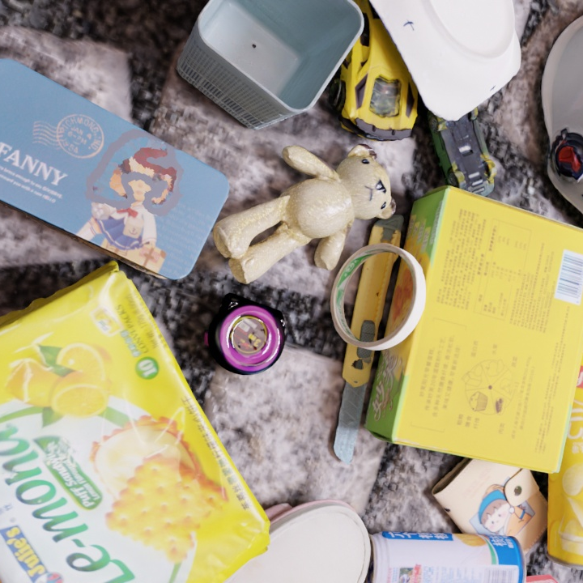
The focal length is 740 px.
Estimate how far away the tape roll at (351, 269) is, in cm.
59.2
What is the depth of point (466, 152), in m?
0.626
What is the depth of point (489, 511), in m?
0.673
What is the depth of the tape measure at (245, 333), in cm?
57.0
